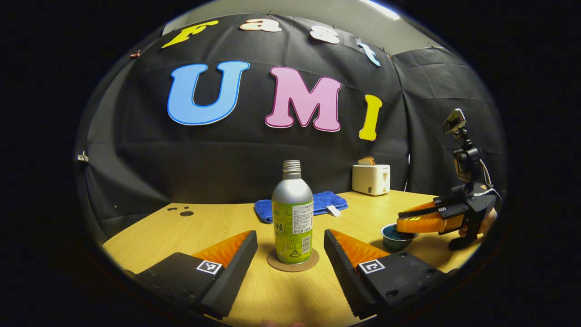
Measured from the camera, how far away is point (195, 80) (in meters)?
0.382

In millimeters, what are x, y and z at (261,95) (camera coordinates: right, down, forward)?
(-124, -311, 496)

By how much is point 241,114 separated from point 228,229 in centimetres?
43.5

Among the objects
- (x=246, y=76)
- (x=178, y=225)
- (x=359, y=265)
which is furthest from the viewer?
(x=246, y=76)

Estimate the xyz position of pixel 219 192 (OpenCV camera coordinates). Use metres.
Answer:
(-0.291, 0.115, 0.515)

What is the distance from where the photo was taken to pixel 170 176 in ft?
1.425

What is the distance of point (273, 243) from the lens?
28.0 cm

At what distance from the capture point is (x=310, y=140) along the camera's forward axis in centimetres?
61.7

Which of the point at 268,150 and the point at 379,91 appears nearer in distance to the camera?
the point at 268,150

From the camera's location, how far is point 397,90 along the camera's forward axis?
838 mm

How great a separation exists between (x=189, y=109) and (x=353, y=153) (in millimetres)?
798

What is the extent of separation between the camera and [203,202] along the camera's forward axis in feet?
1.641

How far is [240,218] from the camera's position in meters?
0.416

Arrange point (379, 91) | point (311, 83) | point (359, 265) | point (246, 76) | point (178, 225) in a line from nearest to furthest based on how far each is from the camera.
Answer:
point (359, 265) < point (178, 225) < point (246, 76) < point (311, 83) < point (379, 91)

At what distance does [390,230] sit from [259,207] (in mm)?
404

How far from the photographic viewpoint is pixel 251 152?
52.8 centimetres

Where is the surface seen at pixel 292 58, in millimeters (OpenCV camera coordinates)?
(-6, -574, 506)

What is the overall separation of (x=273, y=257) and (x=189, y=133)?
52.7 centimetres

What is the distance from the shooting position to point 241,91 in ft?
1.516

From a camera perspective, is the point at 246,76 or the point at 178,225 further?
the point at 246,76

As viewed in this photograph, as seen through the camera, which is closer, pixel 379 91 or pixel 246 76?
pixel 246 76

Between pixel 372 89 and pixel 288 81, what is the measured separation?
593mm

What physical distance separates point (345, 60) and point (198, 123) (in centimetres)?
89.0
